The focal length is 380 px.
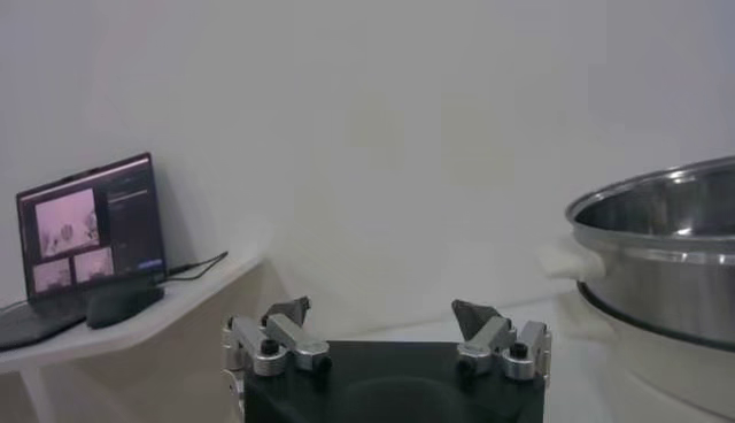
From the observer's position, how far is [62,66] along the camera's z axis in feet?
2.576

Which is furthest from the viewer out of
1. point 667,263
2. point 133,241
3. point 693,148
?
point 133,241

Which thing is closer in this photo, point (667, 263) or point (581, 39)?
point (667, 263)

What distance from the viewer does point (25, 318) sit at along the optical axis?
0.637m

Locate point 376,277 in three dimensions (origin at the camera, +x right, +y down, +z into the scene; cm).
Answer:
(1.3, 12.5, 73.1)

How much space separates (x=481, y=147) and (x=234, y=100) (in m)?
0.473

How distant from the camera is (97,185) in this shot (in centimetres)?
77.5

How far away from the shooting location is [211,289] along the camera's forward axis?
0.581m

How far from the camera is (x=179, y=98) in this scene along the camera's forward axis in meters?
0.747

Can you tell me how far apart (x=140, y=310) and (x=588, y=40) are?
797 mm

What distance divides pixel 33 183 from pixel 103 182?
0.217 m

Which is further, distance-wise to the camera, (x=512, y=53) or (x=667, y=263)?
(x=512, y=53)

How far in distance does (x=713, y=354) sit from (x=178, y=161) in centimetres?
82.9

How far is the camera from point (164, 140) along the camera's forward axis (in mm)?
765

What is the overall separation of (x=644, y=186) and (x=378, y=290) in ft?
1.520

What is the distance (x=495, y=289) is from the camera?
2.291 feet

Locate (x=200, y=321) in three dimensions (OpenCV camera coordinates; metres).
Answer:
(-0.361, 0.231, 0.803)

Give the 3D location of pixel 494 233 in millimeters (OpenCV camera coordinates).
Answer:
(226, 38, 682)

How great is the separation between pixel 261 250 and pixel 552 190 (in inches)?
22.01

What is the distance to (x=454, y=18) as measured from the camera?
639 mm

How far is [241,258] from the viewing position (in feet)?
2.394

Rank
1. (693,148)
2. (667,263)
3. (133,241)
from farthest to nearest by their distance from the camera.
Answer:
(133,241), (693,148), (667,263)

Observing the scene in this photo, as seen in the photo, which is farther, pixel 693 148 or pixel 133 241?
pixel 133 241
